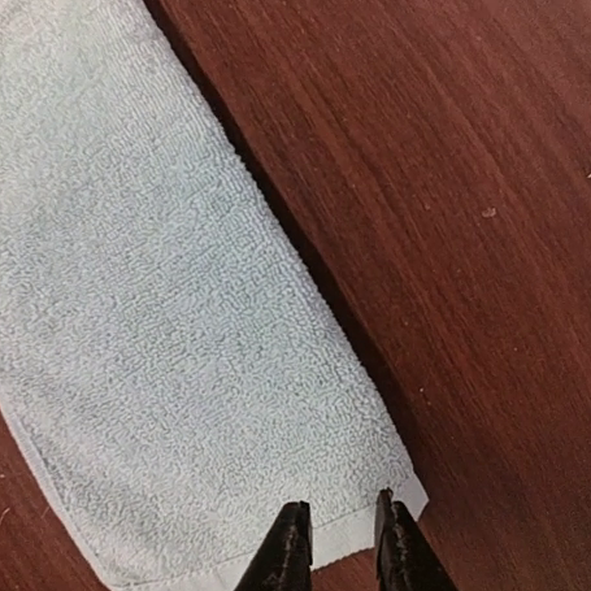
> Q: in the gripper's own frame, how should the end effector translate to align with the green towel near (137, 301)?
Left by 2.7 in; up by 1.1 in
